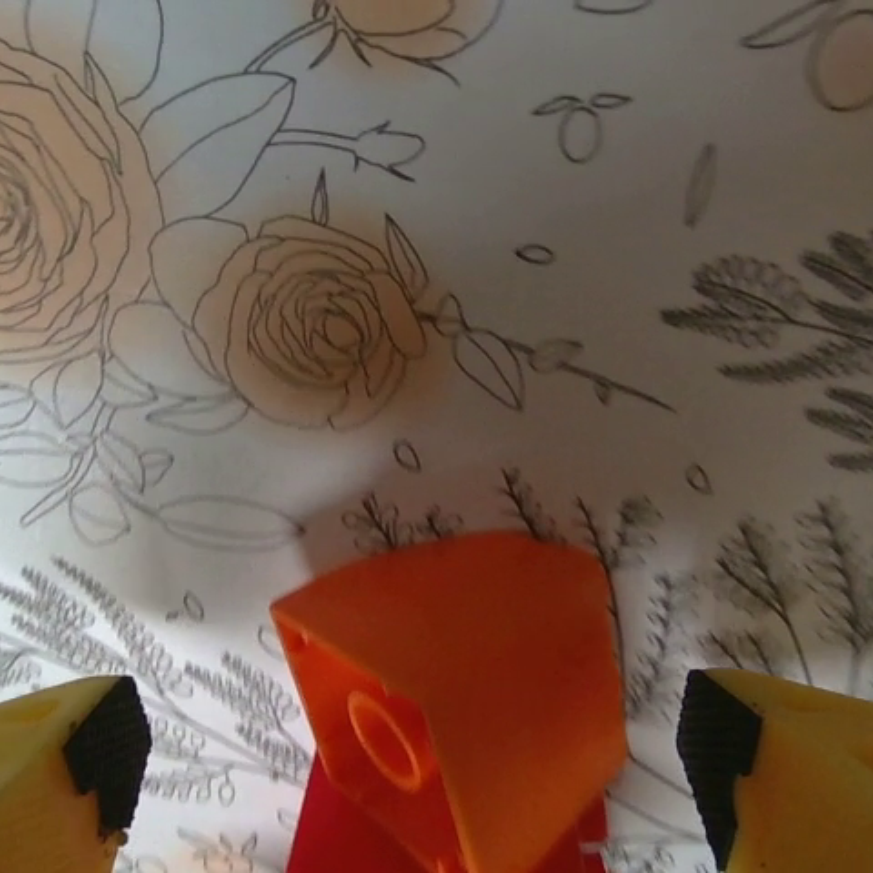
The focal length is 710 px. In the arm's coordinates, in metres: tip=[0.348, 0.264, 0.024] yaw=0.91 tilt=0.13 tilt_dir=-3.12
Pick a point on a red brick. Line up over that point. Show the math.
Red brick: at (364, 842)
Where the gripper would land: (414, 706)
Error right in the image ≈ -0.006 m
Error up in the image ≈ -0.016 m
Image right, in the arm's axes = (cos(yaw), sin(yaw)) = (cos(0.91), sin(0.91)) = (0.614, 0.790)
Image up, in the arm's axes = (-sin(yaw), cos(yaw)) = (-0.790, 0.614)
Move = error right × image right + error up × image up = -0.006 × (0.614, 0.790) + (-0.016) × (-0.790, 0.614) = (0.009, -0.015) m
Target = tip + move = (0.348, 0.264) + (0.009, -0.015) = (0.357, 0.249) m
Length of the move = √(0.009² + (-0.015)²) = 0.017 m
Already lined up (within 0.02 m)? 0.017 < 0.02, so yes
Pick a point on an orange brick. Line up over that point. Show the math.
Orange brick: at (455, 675)
Where the gripper would land: (414, 706)
Error right in the image ≈ 0.005 m
Error up in the image ≈ 0.016 m
Image right, in the arm's axes = (cos(yaw), sin(yaw)) = (cos(0.91), sin(0.91)) = (0.614, 0.790)
Image up, in the arm's axes = (-sin(yaw), cos(yaw)) = (-0.790, 0.614)
Move = error right × image right + error up × image up = 0.005 × (0.614, 0.790) + 0.016 × (-0.790, 0.614) = (-0.010, 0.014) m
Target = tip + move = (0.348, 0.264) + (-0.010, 0.014) = (0.338, 0.278) m
Length of the move = √((-0.010)² + 0.014²) = 0.017 m
Already lined up (within 0.02 m)? 0.017 < 0.02, so yes
